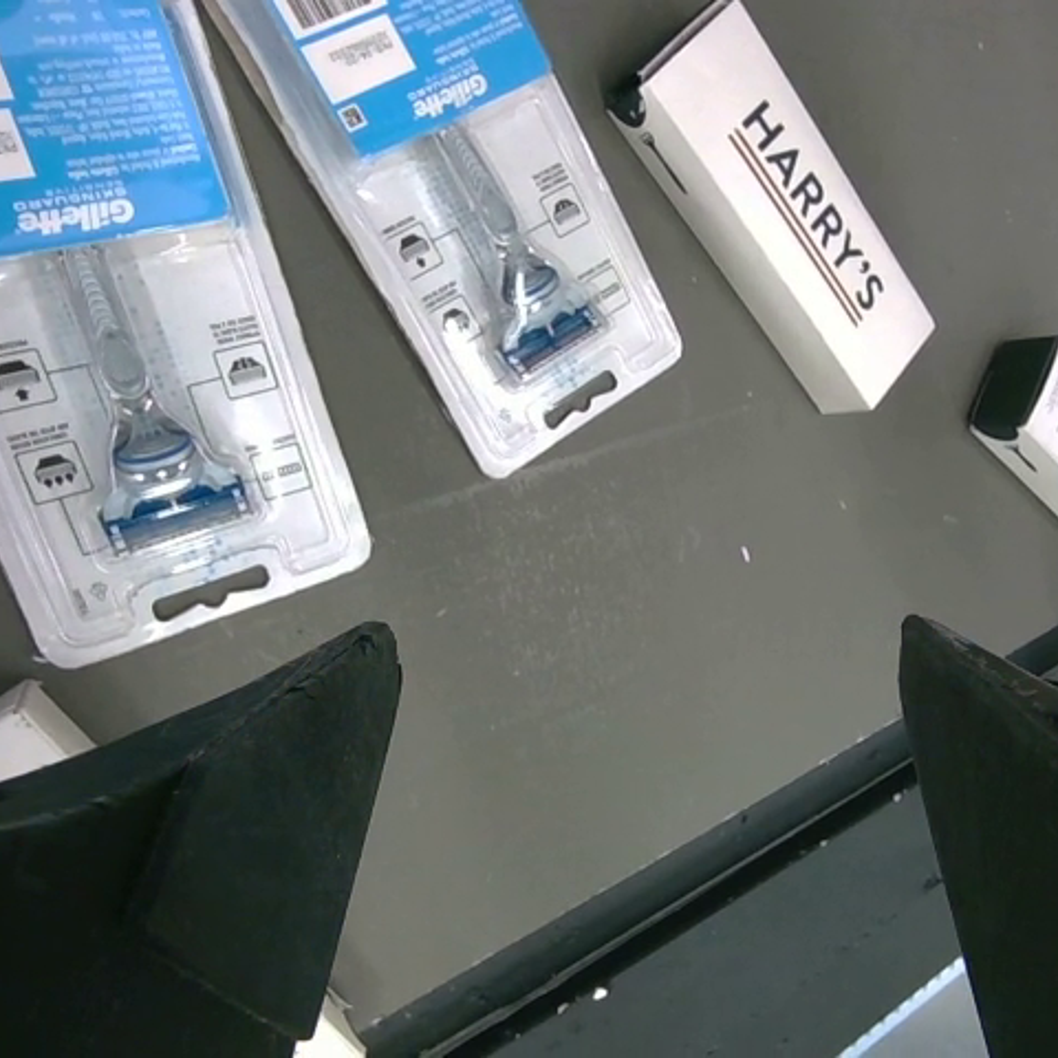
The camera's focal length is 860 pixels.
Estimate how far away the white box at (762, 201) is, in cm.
34.8
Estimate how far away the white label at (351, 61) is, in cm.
28.7
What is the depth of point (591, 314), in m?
0.334
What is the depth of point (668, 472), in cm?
36.9
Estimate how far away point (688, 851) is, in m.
0.411
